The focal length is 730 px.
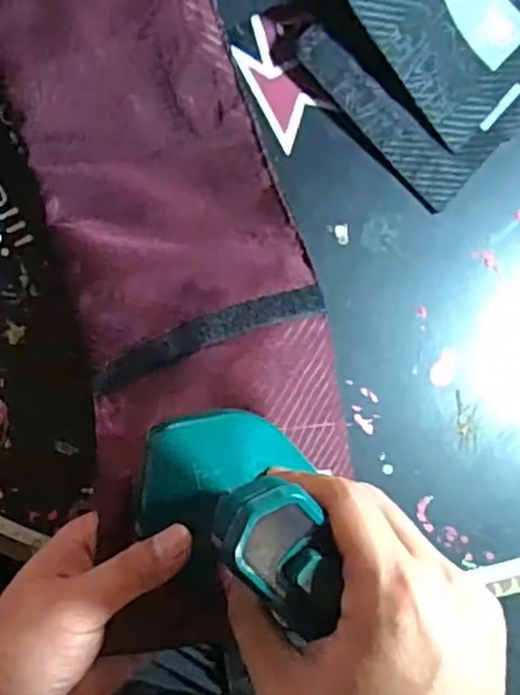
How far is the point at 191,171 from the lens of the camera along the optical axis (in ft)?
1.467

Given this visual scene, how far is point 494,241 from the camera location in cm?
49.9

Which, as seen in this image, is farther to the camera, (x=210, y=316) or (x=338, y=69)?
(x=338, y=69)

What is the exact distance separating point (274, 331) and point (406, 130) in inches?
7.23

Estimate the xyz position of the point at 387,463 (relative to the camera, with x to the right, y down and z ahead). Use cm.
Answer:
(8.0, 7.4, 47.1)

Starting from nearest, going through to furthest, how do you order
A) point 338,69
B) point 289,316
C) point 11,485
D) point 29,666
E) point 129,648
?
point 29,666, point 129,648, point 289,316, point 11,485, point 338,69

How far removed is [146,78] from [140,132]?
0.029 metres

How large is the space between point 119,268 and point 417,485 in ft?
0.757

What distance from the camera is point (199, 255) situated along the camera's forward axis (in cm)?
42.3

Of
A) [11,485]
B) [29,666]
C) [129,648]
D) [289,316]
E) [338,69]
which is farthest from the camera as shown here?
[338,69]

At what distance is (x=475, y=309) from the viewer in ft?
1.615

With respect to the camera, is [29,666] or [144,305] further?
[144,305]

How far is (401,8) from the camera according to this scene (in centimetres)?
47.9

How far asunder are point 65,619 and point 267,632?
0.083 m

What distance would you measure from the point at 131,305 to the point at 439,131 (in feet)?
0.765

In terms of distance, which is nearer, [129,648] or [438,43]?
[129,648]

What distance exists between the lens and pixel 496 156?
50.4 centimetres

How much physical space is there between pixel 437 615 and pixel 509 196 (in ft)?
1.067

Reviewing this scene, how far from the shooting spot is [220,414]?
0.334 meters

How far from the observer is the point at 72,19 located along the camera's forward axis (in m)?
0.425

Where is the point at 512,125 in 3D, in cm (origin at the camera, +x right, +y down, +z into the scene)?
(16.1, -14.1, 51.0)

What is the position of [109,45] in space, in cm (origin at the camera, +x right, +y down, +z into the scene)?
(-8.6, -16.9, 42.8)

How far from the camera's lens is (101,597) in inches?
11.49
